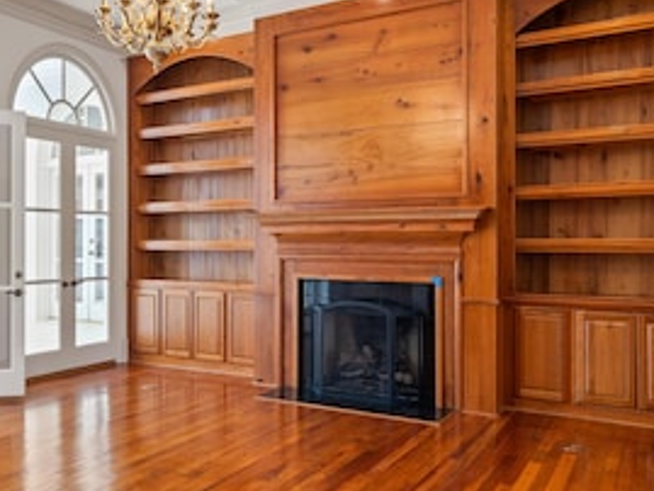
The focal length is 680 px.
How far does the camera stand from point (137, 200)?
685cm

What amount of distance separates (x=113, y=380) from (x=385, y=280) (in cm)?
259

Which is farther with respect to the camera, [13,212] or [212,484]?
[13,212]

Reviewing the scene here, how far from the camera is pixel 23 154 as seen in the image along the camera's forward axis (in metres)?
5.34

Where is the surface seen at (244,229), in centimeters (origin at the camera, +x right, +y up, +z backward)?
(-83, 16, -658)

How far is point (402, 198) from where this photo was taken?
5391 millimetres

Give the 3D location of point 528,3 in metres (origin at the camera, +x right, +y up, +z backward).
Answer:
(1.46, 1.81, -5.30)

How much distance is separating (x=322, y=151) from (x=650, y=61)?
7.98 feet

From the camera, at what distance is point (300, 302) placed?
5.80 m

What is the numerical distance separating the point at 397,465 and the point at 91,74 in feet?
15.4

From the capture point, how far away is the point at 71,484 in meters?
3.44

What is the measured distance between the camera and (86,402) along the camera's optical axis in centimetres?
516

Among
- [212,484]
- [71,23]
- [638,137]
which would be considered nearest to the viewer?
[212,484]

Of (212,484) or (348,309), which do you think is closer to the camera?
(212,484)

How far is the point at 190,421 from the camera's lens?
15.6 ft

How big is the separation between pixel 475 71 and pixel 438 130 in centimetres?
49

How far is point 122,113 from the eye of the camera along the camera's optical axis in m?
6.82

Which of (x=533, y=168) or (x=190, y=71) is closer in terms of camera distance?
(x=533, y=168)

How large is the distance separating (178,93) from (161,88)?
0.44m

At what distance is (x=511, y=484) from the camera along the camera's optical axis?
150 inches

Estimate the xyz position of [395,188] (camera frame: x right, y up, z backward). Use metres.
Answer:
(0.49, 0.45, -5.43)

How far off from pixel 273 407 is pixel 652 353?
2623 millimetres

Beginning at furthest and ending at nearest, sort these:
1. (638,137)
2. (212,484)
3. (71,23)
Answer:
(71,23)
(638,137)
(212,484)
